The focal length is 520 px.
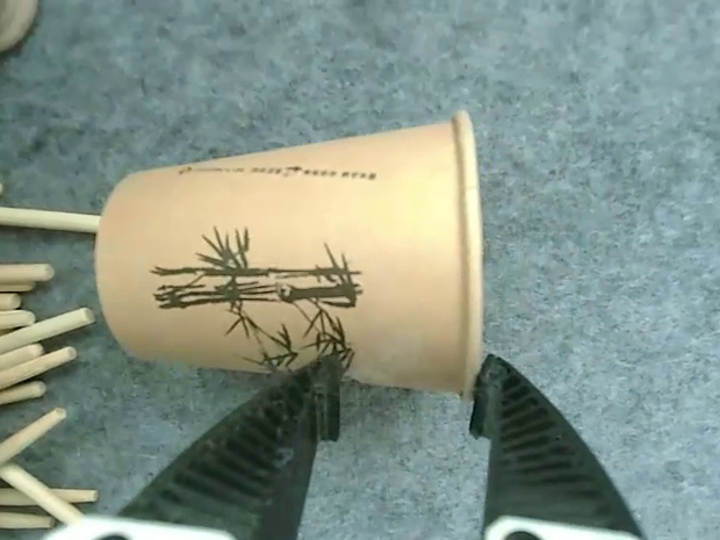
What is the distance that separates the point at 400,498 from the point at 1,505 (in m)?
0.144

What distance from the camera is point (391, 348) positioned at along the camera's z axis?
12.7 cm

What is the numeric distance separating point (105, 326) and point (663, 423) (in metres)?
0.200

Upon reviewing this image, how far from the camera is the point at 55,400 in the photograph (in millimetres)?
185

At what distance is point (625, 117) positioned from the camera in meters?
0.167

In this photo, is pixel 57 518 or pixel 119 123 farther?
pixel 57 518

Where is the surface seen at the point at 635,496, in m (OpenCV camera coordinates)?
(0.103, 0.085, 0.194)

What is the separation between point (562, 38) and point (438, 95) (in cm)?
4.2

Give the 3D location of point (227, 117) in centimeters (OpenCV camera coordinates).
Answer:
(-4.2, -4.8, 16.7)

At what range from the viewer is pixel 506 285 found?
177 millimetres

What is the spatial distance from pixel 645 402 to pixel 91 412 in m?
0.197

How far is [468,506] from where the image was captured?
0.639ft

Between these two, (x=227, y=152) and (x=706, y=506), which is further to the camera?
(x=706, y=506)

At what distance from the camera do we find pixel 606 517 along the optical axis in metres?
0.077

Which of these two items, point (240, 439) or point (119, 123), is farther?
point (119, 123)

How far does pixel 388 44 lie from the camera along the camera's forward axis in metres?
0.163

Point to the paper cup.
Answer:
[289,266]

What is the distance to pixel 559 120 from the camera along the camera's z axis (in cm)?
16.7
